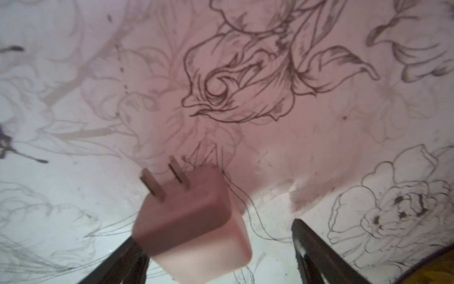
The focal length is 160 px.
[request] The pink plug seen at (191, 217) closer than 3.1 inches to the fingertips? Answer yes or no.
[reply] yes
